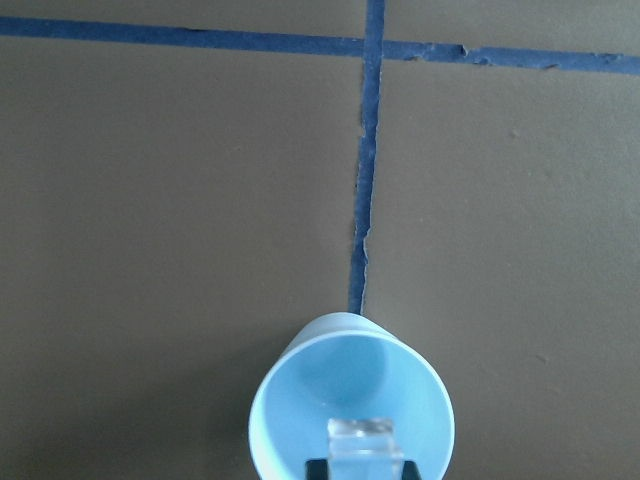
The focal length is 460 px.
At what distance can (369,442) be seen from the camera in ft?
0.460

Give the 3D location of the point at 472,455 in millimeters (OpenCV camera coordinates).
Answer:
(85, 122, 259)

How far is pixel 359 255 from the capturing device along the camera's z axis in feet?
0.828

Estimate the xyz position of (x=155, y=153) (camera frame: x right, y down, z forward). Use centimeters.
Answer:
(-8.9, -4.6, 24.8)

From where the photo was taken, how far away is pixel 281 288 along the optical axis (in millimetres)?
252

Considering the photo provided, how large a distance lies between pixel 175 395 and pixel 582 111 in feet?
0.888

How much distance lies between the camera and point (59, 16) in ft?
0.797

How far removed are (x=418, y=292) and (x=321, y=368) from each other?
0.221 feet

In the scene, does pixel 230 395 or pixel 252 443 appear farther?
pixel 230 395

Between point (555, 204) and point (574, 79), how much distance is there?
6.8cm

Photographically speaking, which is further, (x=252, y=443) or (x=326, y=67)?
(x=326, y=67)

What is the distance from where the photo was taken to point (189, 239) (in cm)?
25.0

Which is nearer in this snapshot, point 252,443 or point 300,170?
point 252,443

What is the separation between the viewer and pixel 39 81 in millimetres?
245

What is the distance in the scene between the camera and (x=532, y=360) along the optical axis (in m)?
0.257

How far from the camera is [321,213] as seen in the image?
0.823 feet

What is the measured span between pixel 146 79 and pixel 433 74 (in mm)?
153

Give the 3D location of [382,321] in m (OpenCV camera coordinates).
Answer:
(0.034, 0.046, 0.254)

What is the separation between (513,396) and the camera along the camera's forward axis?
0.258 m

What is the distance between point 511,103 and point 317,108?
10.5cm
